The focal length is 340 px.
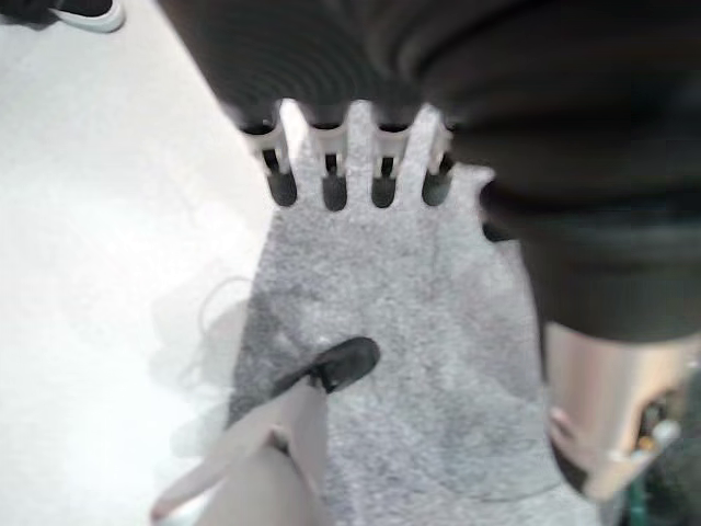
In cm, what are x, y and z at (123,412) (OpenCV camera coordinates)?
(-38.7, 21.1, 56.3)

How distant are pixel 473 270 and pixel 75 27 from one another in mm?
916

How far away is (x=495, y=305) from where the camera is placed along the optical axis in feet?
2.20

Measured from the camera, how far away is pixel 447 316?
650 mm

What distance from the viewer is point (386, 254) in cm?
65.0

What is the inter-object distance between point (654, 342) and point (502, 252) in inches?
27.23

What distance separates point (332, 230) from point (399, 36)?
1.967 ft

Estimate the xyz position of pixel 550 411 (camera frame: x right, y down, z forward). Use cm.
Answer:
(3.4, 2.3, 6.1)

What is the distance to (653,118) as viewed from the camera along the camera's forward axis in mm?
42

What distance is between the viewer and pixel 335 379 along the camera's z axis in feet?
1.81

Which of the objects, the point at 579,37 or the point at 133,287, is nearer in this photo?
the point at 579,37

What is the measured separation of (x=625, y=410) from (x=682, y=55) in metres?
0.04

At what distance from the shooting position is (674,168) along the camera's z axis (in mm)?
43

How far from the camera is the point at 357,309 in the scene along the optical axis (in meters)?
0.62

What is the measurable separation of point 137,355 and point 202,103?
0.48 m

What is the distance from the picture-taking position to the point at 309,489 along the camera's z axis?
207 millimetres

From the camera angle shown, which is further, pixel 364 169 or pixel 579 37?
pixel 364 169

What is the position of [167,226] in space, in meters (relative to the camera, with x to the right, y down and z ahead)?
(-0.343, -0.103, 0.613)

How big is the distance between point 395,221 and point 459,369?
12.00 inches

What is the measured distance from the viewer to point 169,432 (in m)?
0.57
